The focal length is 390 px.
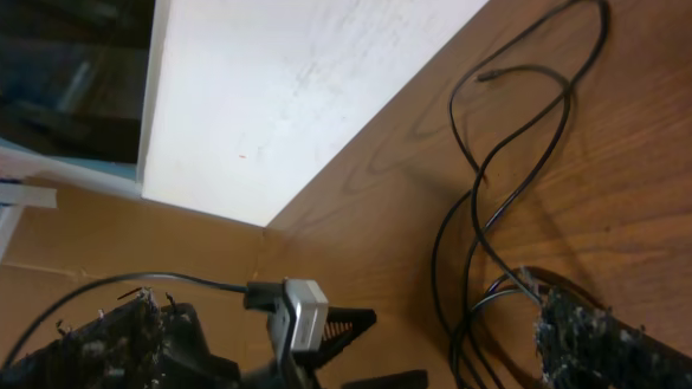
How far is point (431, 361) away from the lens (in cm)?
39.5

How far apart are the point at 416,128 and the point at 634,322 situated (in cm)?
35.2

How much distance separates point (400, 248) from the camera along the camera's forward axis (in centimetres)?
49.8

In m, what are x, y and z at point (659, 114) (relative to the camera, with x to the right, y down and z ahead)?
(0.216, -0.055, 0.266)

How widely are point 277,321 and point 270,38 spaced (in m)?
0.406

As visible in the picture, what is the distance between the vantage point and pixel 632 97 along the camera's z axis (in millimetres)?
285

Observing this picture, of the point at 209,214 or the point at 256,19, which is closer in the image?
the point at 256,19

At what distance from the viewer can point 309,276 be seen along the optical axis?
73.9cm

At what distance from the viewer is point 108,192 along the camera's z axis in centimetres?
98.6

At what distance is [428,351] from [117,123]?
2.756ft

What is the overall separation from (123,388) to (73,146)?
1137mm

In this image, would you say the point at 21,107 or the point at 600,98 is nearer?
the point at 600,98

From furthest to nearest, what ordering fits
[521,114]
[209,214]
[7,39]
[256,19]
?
1. [209,214]
2. [7,39]
3. [256,19]
4. [521,114]

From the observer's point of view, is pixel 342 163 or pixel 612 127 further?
pixel 342 163

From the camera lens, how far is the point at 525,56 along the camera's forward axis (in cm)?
39.2

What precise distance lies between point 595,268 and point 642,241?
3.5cm

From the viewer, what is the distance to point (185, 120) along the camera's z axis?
0.718m

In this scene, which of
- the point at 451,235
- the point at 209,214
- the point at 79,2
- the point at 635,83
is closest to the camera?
the point at 635,83

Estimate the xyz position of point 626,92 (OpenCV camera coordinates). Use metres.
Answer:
(0.211, -0.077, 0.289)

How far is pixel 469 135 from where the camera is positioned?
0.438 meters

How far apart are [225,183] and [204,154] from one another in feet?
0.420

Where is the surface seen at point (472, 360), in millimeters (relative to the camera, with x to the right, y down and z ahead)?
(115, 151, 350)

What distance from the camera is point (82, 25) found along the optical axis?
1143 millimetres
